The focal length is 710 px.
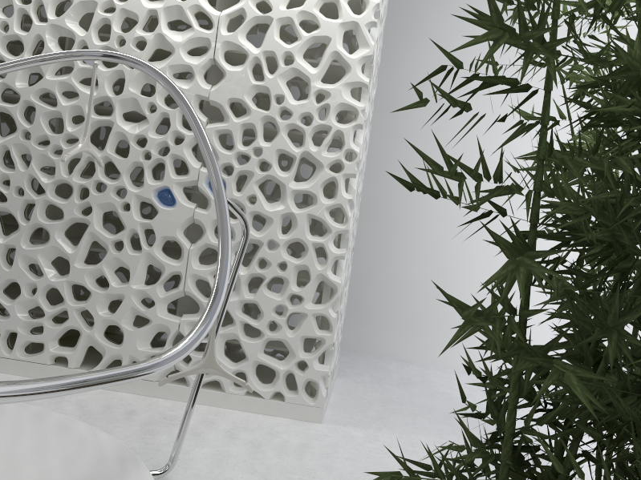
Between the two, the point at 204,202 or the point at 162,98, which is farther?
the point at 204,202

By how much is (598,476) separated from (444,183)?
13.6 feet

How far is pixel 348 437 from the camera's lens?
4384mm

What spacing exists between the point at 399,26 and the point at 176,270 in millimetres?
3420

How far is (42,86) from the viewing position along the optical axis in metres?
4.65

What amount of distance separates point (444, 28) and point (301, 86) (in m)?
1.80

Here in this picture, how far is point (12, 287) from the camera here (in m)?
5.70

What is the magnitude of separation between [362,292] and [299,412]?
2.34 meters

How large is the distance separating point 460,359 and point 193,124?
4.09m

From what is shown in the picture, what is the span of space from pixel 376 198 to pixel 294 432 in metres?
2.93

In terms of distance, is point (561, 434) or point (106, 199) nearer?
point (561, 434)

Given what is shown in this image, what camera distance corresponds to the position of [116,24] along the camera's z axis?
181 inches

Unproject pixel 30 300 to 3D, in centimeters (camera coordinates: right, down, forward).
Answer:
(-190, 40, 473)

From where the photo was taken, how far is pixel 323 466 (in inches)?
152

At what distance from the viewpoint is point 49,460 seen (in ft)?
10.3

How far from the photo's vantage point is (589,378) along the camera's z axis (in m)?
1.81

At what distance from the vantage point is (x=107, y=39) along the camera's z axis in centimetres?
492

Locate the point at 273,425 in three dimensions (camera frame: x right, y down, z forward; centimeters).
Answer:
(-29, 115, 441)

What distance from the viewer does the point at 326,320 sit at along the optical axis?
4774 millimetres

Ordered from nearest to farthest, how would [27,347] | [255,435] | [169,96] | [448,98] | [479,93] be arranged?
[448,98]
[255,435]
[27,347]
[169,96]
[479,93]

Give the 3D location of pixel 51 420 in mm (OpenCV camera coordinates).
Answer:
(-1341, 901, 3608)

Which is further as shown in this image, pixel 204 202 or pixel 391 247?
pixel 391 247

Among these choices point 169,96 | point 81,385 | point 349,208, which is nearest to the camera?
point 81,385
